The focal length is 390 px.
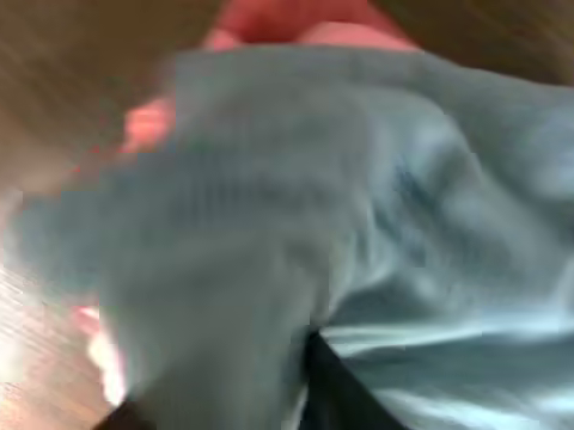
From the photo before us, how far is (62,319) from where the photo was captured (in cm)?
25.1

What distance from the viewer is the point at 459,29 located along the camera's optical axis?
177mm

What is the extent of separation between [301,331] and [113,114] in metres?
0.17

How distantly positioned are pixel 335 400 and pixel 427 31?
0.17m

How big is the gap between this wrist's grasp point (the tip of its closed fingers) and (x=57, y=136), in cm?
18.1

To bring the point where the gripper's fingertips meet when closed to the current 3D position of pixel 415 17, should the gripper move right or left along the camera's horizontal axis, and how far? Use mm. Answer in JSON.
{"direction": "right", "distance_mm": 66}

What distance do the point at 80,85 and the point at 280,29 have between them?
0.12 metres

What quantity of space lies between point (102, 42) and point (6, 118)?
2.92 inches

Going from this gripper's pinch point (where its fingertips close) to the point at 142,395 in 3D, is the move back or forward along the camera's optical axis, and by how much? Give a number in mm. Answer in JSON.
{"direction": "back", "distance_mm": 32}

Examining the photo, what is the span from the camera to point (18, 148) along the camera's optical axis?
210 millimetres

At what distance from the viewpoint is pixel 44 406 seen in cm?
28.0

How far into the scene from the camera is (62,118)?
0.20 metres

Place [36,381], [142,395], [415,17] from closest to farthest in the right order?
[142,395], [415,17], [36,381]

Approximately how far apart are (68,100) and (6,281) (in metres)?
0.14

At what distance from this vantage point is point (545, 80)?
0.608 ft

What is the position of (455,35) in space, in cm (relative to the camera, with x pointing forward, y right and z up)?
(17.8, 7.4, 8.0)

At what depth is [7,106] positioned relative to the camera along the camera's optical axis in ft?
0.66

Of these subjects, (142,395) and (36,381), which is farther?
(36,381)

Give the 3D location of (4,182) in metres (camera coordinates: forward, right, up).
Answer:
(0.217, -0.169, 0.020)

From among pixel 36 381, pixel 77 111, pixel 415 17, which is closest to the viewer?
pixel 415 17

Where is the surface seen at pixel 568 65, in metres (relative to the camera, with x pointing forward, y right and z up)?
(0.183, 0.125, 0.067)

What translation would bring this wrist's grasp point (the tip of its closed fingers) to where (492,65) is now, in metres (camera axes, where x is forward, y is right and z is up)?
(0.088, 0.101, 0.102)

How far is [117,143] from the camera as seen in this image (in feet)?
0.67

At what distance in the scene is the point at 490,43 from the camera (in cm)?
18.0

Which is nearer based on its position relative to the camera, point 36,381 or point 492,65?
point 492,65
